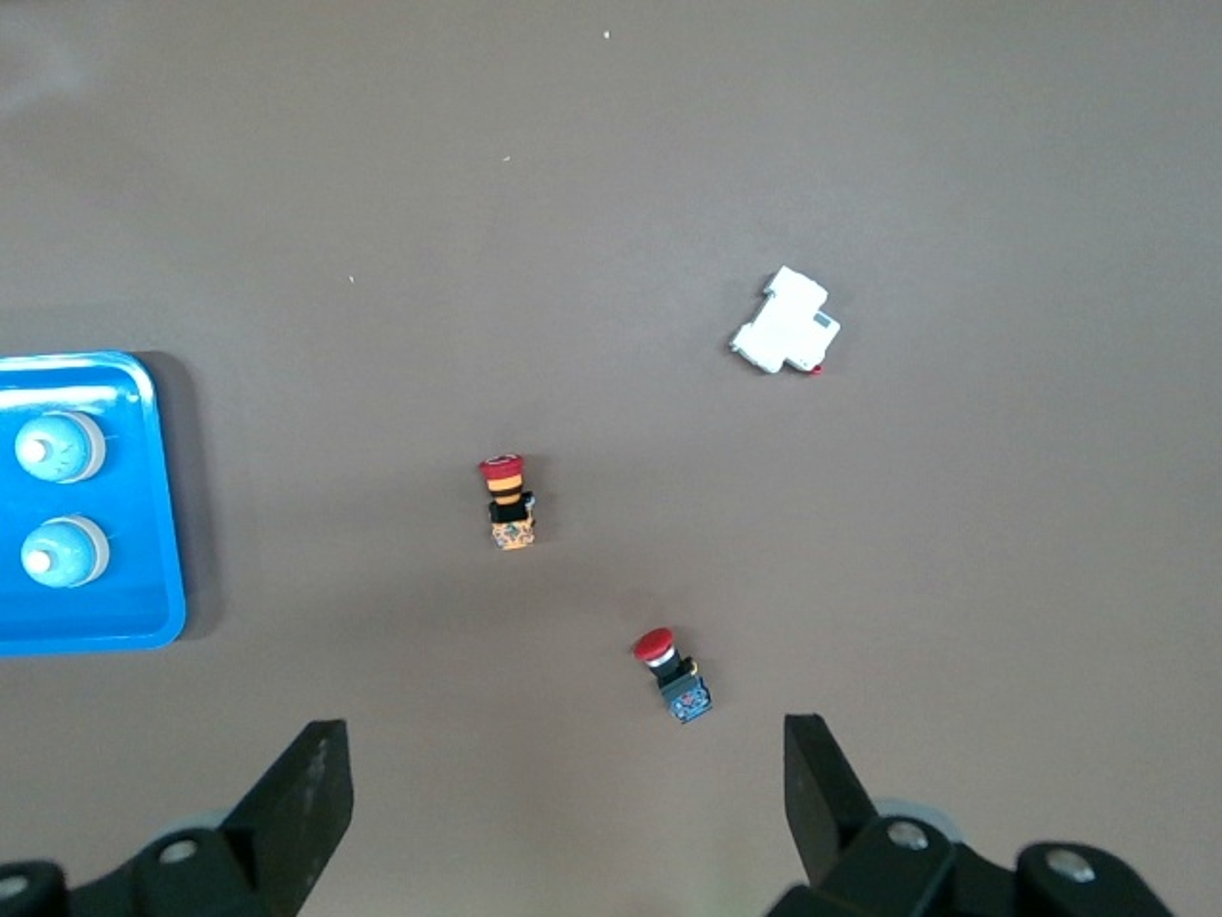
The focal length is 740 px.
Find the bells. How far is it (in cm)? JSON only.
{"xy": [58, 447], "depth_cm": 61.8}
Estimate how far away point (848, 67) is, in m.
0.597
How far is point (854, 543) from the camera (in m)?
0.652
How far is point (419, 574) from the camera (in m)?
0.670
